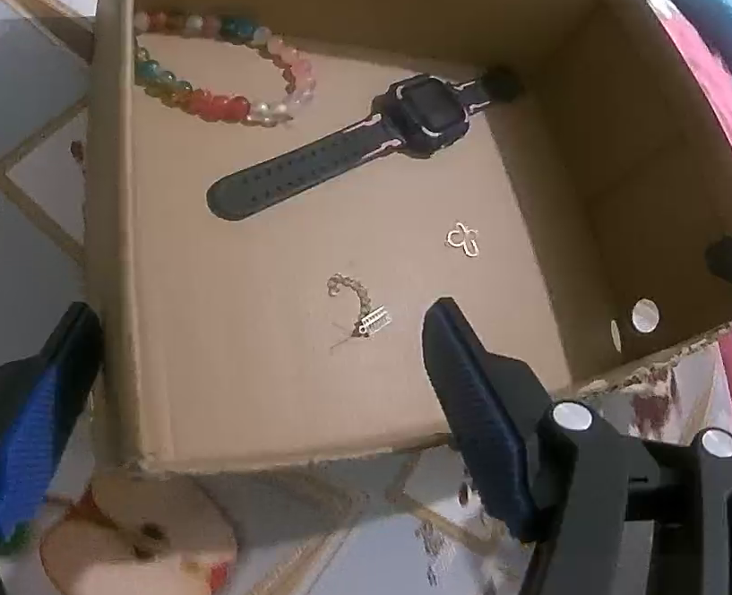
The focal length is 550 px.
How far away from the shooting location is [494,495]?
8.2cm

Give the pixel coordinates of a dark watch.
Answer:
(352, 144)

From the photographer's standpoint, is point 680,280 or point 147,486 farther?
point 680,280

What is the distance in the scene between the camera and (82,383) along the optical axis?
0.318 ft

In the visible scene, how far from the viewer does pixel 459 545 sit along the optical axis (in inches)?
9.00

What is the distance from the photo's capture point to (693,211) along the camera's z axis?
0.873 ft

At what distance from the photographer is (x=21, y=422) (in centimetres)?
7.0

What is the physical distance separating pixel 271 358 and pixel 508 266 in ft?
0.463

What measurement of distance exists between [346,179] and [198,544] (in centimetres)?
17.2

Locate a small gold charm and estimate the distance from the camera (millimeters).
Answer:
[466,238], 280 millimeters

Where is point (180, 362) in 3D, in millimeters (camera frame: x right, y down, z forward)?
(-66, 26, 194)

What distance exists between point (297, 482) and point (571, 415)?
0.145m

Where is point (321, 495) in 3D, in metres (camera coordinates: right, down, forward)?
(-0.015, 0.079, 0.207)

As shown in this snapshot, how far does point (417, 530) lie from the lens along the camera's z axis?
22.2 cm

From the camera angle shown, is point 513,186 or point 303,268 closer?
point 303,268

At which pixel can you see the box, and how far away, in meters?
[164,391], 0.188 meters

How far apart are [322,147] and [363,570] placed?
0.619 ft

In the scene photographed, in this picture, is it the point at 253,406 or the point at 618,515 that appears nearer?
the point at 618,515

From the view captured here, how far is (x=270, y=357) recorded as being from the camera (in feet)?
0.692

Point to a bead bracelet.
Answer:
(227, 73)

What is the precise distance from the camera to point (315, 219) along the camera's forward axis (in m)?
0.240
